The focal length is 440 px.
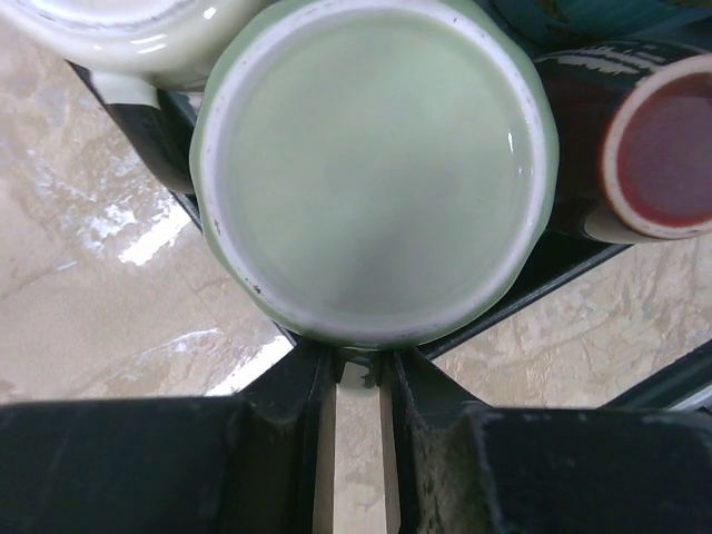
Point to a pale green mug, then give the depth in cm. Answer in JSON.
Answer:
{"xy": [373, 167], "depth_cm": 9.2}

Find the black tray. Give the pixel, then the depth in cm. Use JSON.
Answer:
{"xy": [547, 264], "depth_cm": 18.1}

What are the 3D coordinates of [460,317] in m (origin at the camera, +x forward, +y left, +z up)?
(0.098, -0.021, -0.010)

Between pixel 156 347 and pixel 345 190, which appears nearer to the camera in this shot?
pixel 345 190

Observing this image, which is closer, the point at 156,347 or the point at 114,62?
the point at 114,62

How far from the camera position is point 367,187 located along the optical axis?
9.3 centimetres

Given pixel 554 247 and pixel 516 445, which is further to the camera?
pixel 554 247

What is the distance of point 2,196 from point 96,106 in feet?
0.207

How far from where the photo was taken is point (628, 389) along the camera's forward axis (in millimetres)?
220

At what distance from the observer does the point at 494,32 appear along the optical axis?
8.7cm

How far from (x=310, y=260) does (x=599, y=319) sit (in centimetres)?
16.9

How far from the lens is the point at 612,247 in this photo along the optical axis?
17.2cm

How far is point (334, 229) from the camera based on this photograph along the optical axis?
0.094 meters

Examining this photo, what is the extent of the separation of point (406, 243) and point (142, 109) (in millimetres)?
74

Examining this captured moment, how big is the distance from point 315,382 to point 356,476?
0.177 meters

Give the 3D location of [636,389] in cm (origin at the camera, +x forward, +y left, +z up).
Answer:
(22.0, -13.8, -5.9)

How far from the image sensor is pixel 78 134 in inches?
7.31

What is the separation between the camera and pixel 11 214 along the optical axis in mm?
198

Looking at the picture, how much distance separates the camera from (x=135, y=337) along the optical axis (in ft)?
0.709
